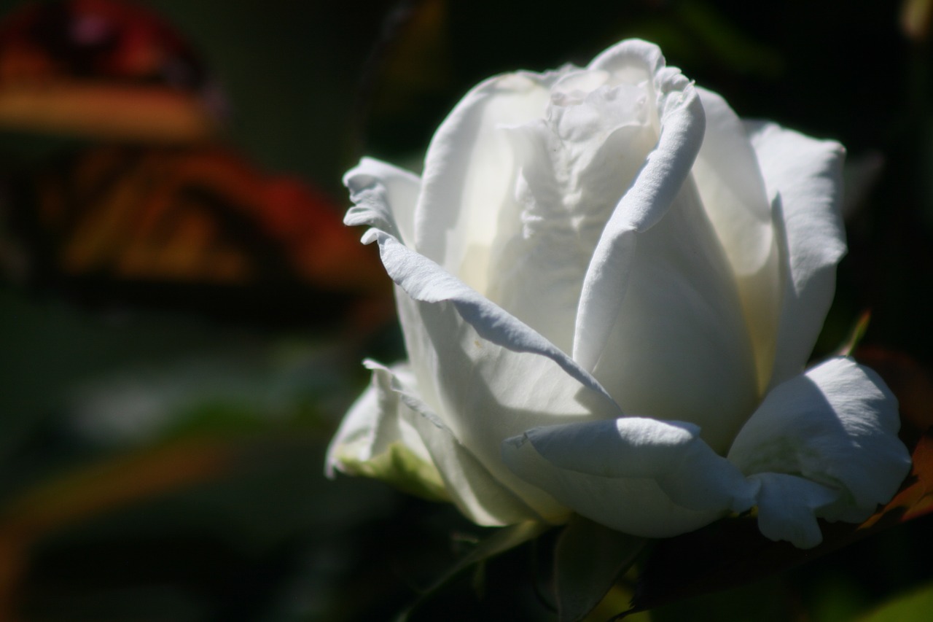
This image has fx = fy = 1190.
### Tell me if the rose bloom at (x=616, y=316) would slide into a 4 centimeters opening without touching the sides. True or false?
false

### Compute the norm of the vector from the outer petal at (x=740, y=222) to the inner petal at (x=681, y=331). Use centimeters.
2.0

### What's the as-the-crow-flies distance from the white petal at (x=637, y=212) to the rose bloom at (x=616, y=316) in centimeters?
1.2

